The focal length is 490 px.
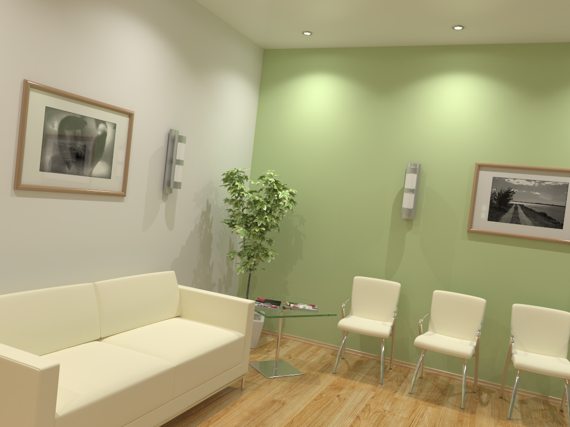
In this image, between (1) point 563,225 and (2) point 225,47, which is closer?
(1) point 563,225

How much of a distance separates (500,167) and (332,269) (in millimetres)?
2027

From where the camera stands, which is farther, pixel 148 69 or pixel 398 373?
pixel 398 373

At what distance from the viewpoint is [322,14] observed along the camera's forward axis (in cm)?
460

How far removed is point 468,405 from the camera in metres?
4.29

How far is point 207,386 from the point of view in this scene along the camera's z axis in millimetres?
3544

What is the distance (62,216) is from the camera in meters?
3.50

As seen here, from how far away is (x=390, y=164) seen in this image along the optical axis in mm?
5254

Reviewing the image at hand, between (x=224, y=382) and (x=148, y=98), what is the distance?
2.40 m

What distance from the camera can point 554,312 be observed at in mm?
4477

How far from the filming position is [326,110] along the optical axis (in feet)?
18.2

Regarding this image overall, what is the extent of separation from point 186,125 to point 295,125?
1.48m

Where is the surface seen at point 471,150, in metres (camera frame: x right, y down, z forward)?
(1.86, -0.62, 4.93)

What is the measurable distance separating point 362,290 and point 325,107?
6.79 ft

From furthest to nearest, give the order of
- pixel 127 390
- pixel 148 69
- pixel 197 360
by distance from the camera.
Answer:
pixel 148 69 > pixel 197 360 > pixel 127 390

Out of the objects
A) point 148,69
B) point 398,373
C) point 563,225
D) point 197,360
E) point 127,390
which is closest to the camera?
point 127,390

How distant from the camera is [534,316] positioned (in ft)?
14.8

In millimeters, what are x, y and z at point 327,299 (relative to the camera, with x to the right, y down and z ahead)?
(476, 961, 5518)

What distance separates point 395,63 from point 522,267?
244 cm

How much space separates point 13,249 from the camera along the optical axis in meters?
3.18

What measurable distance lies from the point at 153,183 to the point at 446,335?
3.08 metres

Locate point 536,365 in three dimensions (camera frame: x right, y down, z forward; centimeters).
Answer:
(204, 124, 401)

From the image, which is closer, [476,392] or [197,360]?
[197,360]
